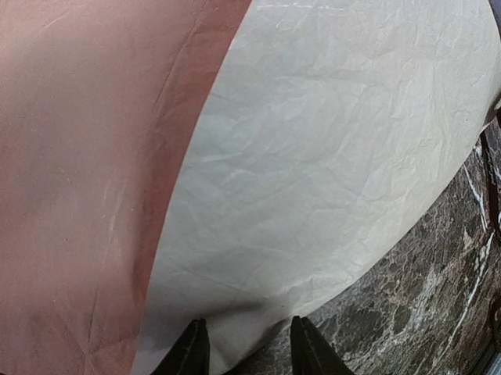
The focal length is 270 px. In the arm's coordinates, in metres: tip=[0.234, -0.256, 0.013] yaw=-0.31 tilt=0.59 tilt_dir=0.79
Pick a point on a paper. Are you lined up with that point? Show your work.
Paper: at (345, 111)
Spot straight below the gripper: (245, 324)
Error right in the picture ≈ 0.054 m
Error up in the picture ≈ 0.094 m
Picture right, in the arm's axes = (cos(yaw), sin(yaw)) = (cos(-0.31), sin(-0.31)) = (0.952, -0.305)
Picture up, in the arm's axes = (-sin(yaw), cos(yaw)) = (0.305, 0.952)
Move = error right × picture right + error up × picture up = 0.054 × (0.952, -0.305) + 0.094 × (0.305, 0.952) = (0.080, 0.073) m
Target = tip + move = (0.234, -0.256) + (0.080, 0.073) = (0.314, -0.183) m
Length of the move = √(0.080² + 0.073²) = 0.108 m
Lined up (within 0.02 m)? 0.108 ≥ 0.02, so no
